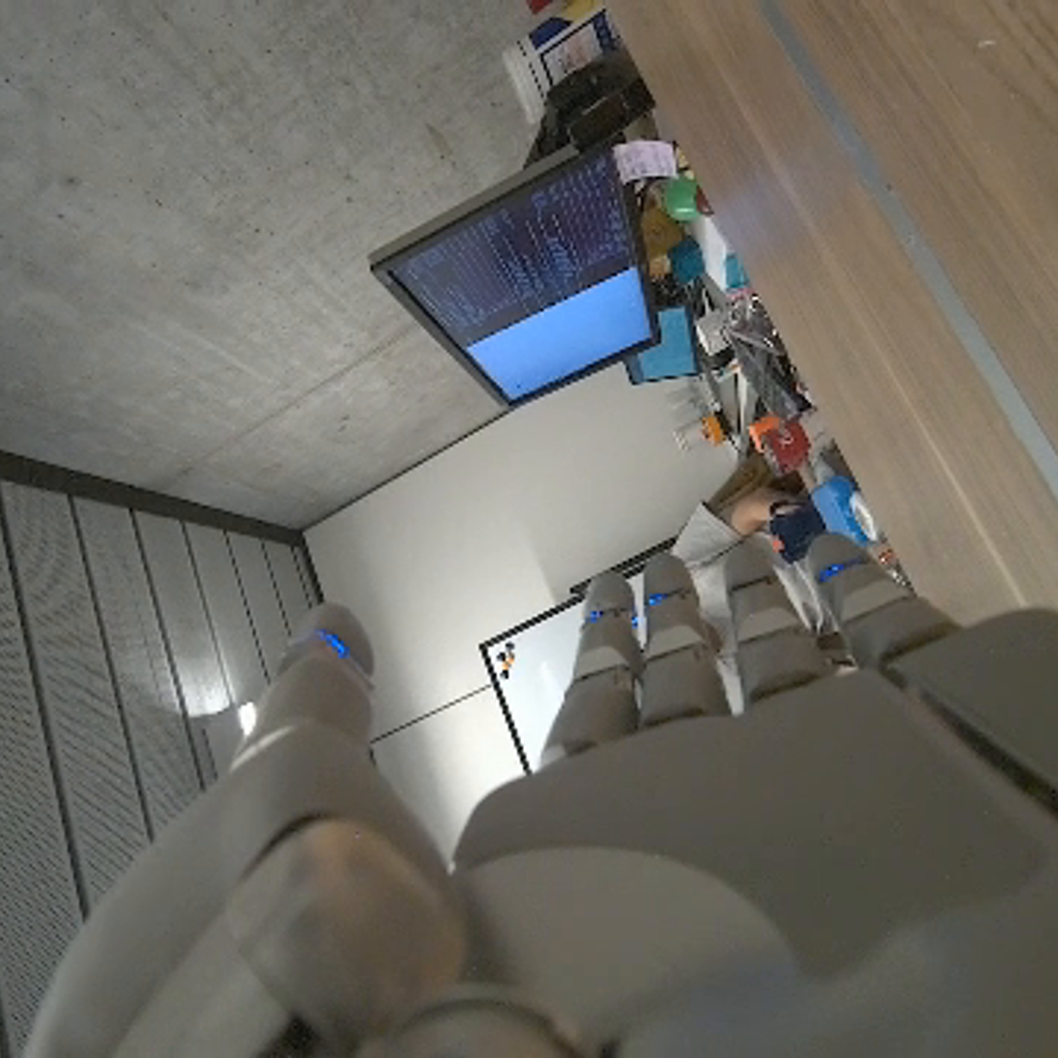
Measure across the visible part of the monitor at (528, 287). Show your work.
Real size ≈ 36.0 cm
Edge pixels: (432, 335), (635, 234)
Size in pixels = √((635 - 432)² + (335 - 234)²) = 227 px
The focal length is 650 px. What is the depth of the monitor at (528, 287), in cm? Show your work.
Distance = focal length · real size / size in pixels = 650 · 36.0 / 227 = 103.1 cm
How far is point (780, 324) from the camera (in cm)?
56.6
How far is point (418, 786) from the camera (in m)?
2.503
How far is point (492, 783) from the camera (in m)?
2.426
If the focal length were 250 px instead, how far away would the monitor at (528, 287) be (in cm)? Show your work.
Distance = focal length · real size / size in pixels = 250 · 36.0 / 227 = 39.6 cm
